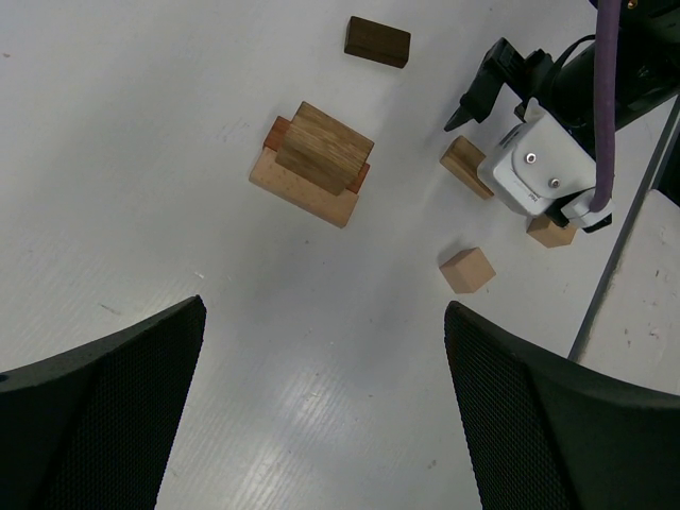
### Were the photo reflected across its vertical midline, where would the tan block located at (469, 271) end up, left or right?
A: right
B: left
B

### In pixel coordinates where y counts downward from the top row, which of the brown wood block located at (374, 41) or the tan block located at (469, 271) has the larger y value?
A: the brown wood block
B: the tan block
B

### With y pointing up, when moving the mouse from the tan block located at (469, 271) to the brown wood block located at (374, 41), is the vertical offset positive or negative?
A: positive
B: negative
A

